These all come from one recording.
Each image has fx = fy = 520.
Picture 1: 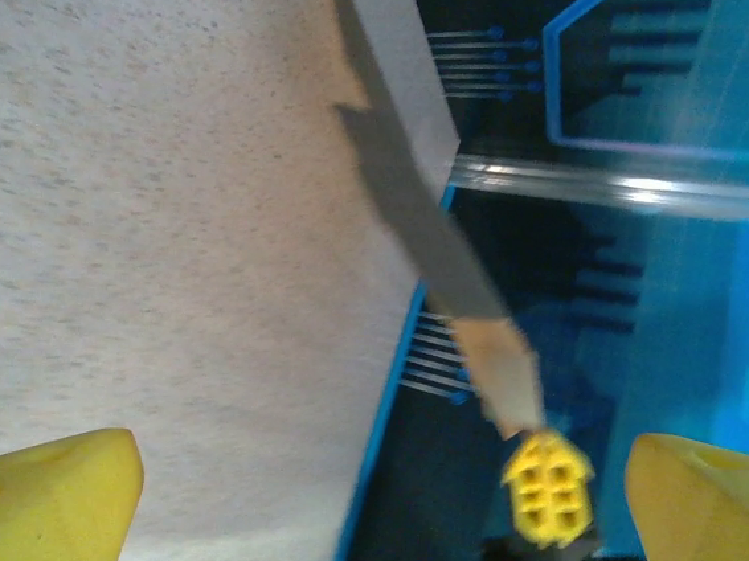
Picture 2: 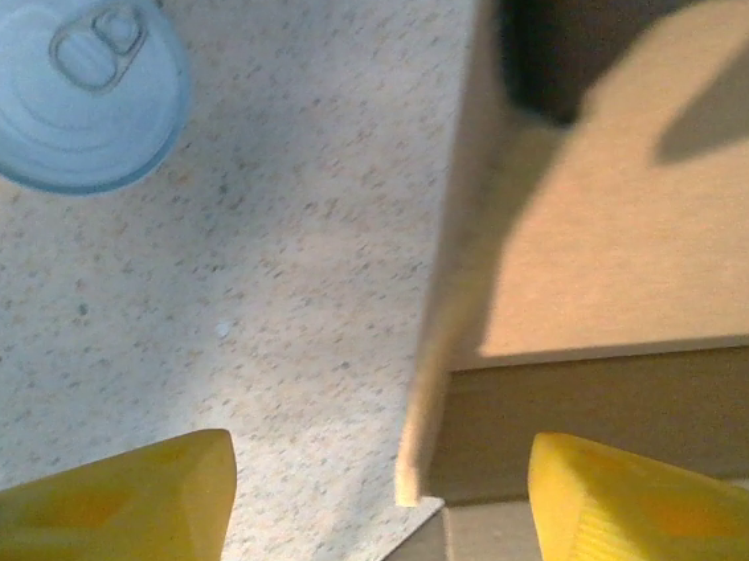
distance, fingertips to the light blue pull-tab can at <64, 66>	6.2in
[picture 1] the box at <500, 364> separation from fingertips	6.7in
